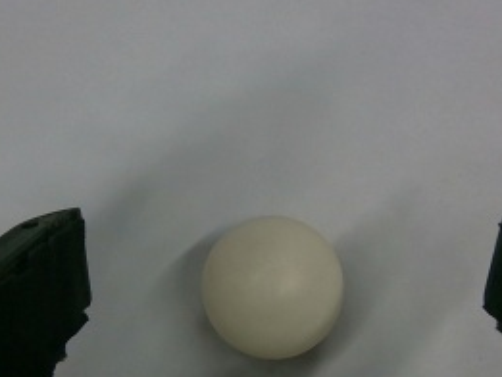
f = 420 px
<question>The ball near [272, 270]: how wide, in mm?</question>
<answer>39mm.</answer>
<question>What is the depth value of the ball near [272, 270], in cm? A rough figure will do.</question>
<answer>11cm.</answer>
